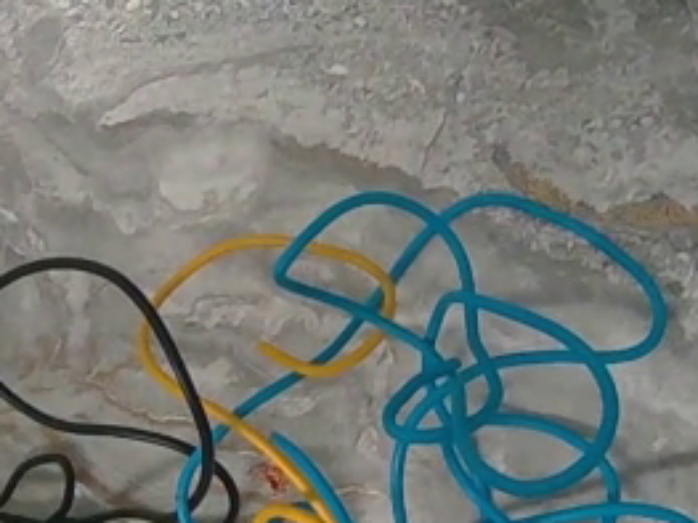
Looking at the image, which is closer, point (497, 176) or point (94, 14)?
point (497, 176)

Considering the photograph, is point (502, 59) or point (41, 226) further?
point (41, 226)

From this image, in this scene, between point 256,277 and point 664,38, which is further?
point 256,277

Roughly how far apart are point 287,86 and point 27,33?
0.209 feet

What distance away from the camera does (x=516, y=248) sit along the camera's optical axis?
168 mm

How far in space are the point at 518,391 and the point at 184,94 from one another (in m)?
0.083

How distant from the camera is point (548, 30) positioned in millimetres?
167

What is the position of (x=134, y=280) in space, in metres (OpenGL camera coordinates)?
(-0.041, -0.003, -0.198)

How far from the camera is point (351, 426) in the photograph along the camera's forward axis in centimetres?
17.8

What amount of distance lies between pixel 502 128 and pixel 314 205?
0.036 meters

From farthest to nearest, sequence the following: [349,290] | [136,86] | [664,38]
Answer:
1. [136,86]
2. [349,290]
3. [664,38]

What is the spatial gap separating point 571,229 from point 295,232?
4.9 centimetres

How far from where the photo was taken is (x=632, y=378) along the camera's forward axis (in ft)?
0.524

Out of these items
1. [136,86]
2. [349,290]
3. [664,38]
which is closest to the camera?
[664,38]

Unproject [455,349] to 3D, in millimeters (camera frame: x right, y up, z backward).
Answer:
(17, -14, -171)

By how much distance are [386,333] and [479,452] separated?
0.025 metres

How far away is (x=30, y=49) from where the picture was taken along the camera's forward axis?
212 millimetres

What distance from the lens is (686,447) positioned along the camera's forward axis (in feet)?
0.512

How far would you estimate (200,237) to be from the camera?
7.59 inches

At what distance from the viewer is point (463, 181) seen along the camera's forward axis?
0.172m

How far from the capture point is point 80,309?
203mm

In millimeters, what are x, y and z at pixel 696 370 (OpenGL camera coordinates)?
(51, -16, -156)
